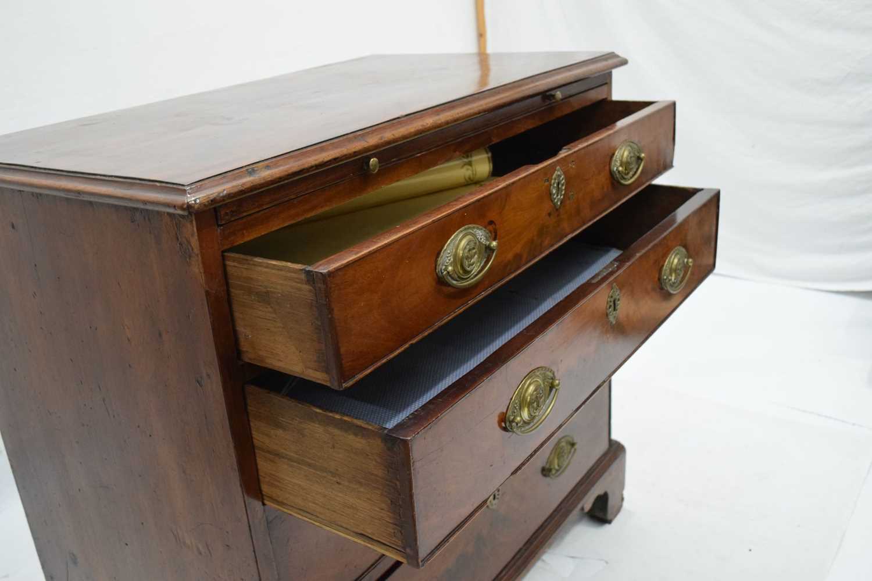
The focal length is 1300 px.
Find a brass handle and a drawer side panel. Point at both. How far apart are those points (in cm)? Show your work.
Brass handle: pixel (532, 401), depth ≈ 157.4 cm
Drawer side panel: pixel (328, 470), depth ≈ 144.2 cm
Offset in the image plane ≈ 24.5 cm
Depth offset = 157.4 − 144.2 = 13.2 cm
Straight-line distance = √(offset in the image plane² + depth offset²) = √(24.5² + 13.2²) = 27.8 cm
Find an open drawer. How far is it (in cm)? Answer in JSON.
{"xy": [481, 381], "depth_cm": 147.6}
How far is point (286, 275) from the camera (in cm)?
136.1
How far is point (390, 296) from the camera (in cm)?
143.2
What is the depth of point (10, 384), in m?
1.72
